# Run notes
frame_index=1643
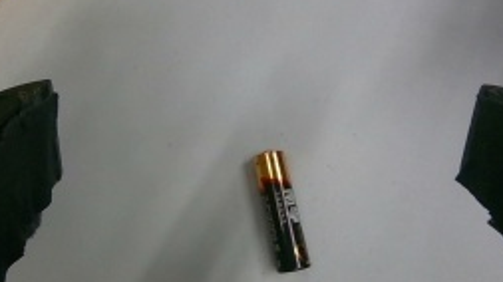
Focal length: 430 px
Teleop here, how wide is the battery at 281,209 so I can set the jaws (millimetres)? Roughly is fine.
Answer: Approximately 13 millimeters
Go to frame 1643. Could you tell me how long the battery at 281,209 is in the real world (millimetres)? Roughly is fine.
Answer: Approximately 48 millimeters
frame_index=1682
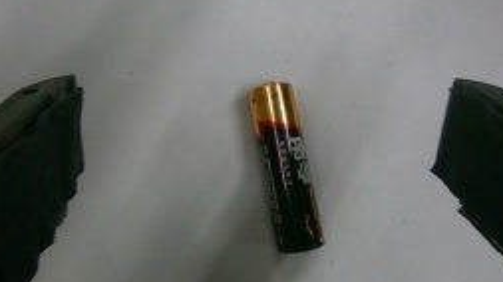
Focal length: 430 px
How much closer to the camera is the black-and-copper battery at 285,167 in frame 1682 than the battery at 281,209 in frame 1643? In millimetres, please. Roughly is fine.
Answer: 52 millimeters
